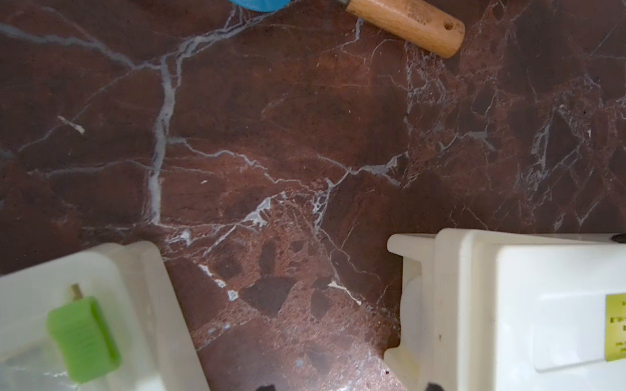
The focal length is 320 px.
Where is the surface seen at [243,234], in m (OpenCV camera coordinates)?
(-0.039, 0.022, 0.191)

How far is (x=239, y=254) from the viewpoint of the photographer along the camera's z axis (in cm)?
19.0

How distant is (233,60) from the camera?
0.635 feet

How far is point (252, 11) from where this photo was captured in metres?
0.197

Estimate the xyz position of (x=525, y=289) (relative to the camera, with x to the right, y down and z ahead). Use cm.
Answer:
(8.8, 3.6, 12.0)

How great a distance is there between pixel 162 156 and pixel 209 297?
0.076m

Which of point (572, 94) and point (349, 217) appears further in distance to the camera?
point (572, 94)

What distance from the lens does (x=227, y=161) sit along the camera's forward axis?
0.626ft

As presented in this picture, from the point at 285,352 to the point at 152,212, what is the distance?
0.354ft

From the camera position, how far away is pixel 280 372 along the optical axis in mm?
194

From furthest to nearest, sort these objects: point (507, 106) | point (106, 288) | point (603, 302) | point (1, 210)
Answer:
point (507, 106) → point (1, 210) → point (603, 302) → point (106, 288)

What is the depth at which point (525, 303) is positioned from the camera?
12.0 centimetres

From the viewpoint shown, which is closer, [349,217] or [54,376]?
[54,376]

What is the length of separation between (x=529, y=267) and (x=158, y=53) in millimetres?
206

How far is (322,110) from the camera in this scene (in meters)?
0.205

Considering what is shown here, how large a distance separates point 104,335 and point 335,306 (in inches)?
5.21

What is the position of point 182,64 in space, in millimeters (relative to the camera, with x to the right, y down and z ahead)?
(-69, -65, 187)

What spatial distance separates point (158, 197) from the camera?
7.17 inches

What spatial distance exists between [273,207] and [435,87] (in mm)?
140

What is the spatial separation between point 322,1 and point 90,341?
0.200 m

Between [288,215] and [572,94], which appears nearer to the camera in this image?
[288,215]

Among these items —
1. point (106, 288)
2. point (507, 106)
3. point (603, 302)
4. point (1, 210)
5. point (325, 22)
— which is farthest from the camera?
point (507, 106)

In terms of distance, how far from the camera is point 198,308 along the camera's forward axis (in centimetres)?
18.4
